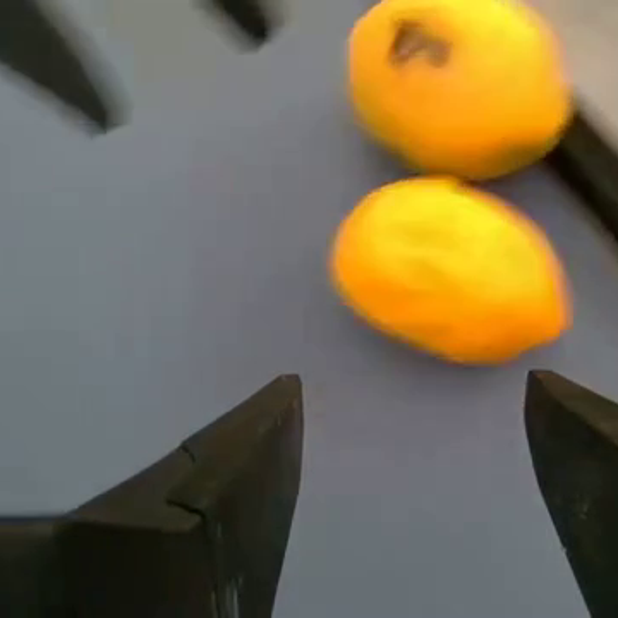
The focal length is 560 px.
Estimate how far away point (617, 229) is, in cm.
21.9
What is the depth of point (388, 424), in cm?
19.0
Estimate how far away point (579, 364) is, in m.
0.198
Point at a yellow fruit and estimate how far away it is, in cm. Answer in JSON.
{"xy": [447, 273], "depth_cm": 16.4}
